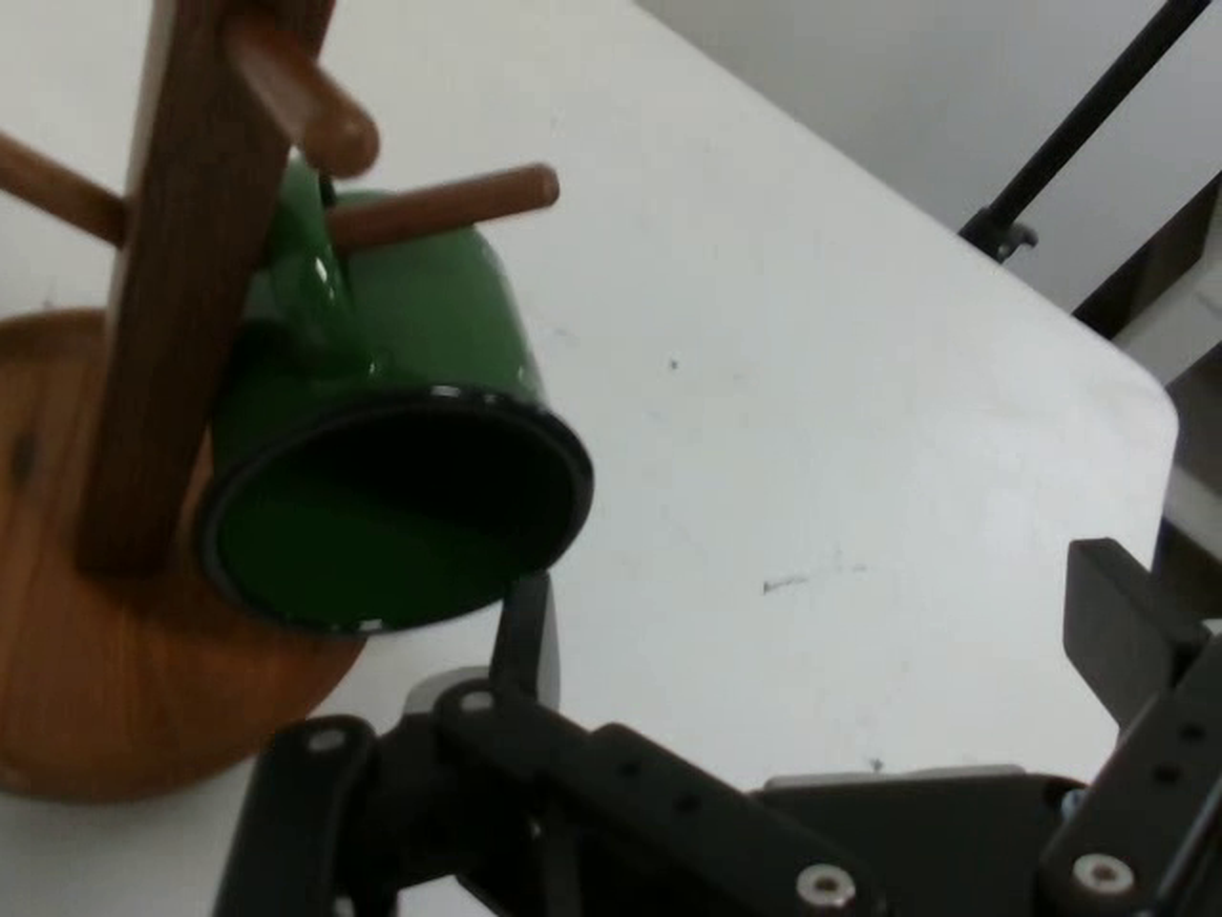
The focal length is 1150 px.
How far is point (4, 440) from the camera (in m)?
0.323
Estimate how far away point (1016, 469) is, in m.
0.523
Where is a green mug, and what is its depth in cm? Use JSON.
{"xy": [401, 472], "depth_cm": 32.4}
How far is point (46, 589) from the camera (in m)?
0.305
